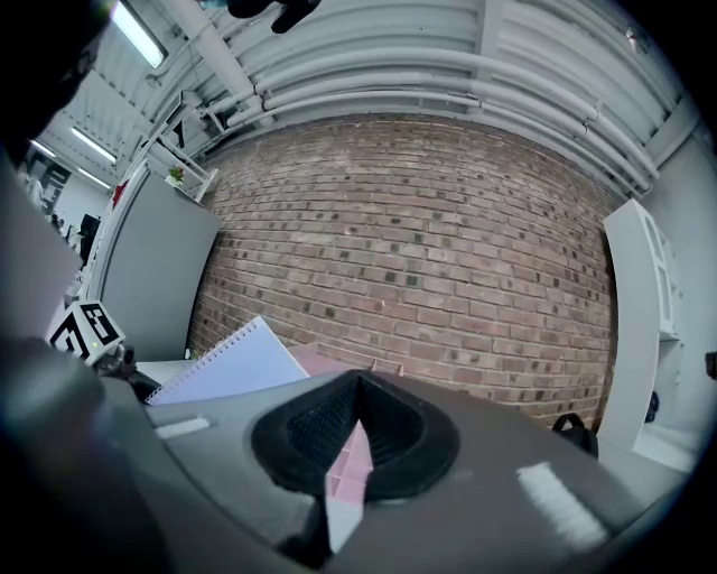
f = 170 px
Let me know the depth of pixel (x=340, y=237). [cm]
69.4
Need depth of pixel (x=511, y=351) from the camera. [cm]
47.1
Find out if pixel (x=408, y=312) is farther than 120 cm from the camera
No.
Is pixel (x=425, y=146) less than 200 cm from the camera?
Yes.
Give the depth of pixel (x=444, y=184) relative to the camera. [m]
0.658
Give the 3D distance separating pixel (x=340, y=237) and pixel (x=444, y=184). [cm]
53.8
